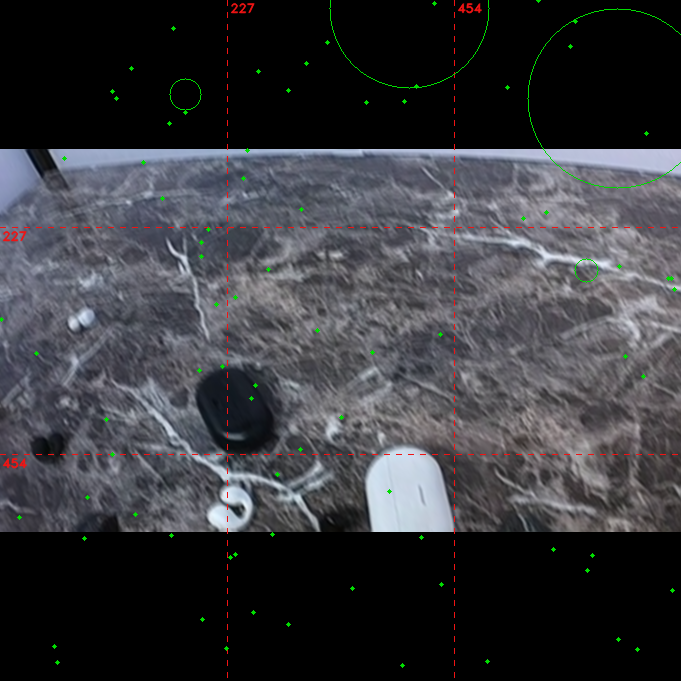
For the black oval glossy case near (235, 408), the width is 38 millimetres.
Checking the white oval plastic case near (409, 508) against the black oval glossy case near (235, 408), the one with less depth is the white oval plastic case.
